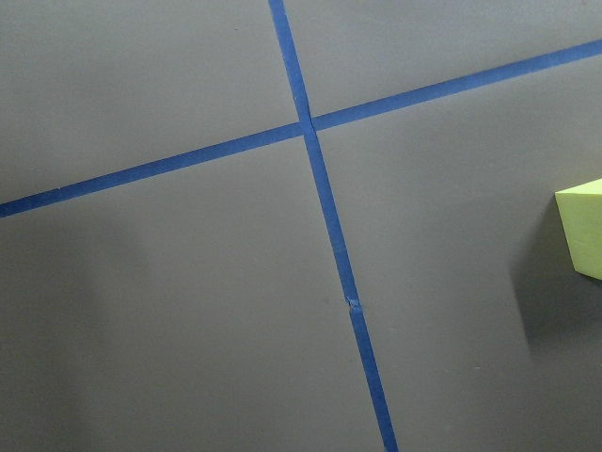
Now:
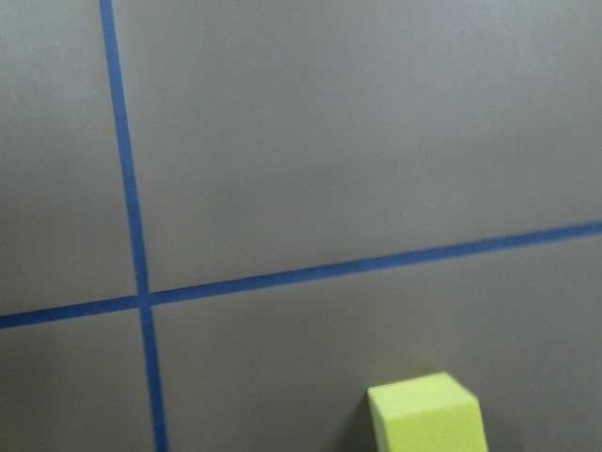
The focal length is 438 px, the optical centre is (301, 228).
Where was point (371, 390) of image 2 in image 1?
[558, 192]
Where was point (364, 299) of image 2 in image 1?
[546, 98]
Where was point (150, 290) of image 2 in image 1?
[313, 115]
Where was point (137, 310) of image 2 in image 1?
[302, 137]
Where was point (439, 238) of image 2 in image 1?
out of view
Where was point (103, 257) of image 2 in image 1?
[259, 84]
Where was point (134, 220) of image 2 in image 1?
[285, 40]
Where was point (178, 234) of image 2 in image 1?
[335, 49]
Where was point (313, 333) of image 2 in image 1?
[493, 141]
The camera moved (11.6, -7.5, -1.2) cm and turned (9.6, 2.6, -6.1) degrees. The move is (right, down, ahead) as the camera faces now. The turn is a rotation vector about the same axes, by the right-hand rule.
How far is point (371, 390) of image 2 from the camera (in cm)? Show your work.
In image 1: (558, 192)
Lens distortion: small
With the camera's turn undone = (558, 192) rotated by (-9.6, -2.6, 6.1) degrees = (532, 291)
Shift in x = 532 - 371 = 161 px
Pixels from centre = 532 - 301 = 231 px
Depth = (focal length × move right - pixels from centre × move ahead) / shift = (438 × 11.6 - 231 × (-1.2)) / 161 = (5080.8 - (-277.2)) / 161 = 5358 / 161 = 33.3 cm
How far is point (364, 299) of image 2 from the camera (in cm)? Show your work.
In image 1: (546, 98)
Lens distortion: small
With the camera's turn undone = (546, 98) rotated by (-9.6, -2.6, 6.1) degrees = (522, 201)
Shift in x = 522 - 364 = 158 px
Pixels from centre = 522 - 301 = 221 px
Depth = (focal length × move right - pixels from centre × move ahead) / shift = (438 × 11.6 - 221 × (-1.2)) / 158 = (5080.8 - (-265.2)) / 158 = 5346 / 158 = 33.8 cm
